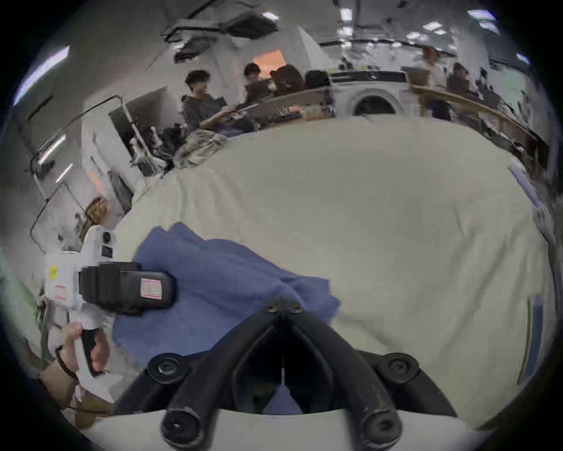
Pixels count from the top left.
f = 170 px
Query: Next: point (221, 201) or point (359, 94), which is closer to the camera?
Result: point (221, 201)
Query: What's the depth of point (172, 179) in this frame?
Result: 30.1 inches
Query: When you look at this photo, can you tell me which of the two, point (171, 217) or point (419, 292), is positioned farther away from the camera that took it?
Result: point (171, 217)
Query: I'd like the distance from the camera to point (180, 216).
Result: 17.0 inches
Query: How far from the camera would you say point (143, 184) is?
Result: 106.9 inches
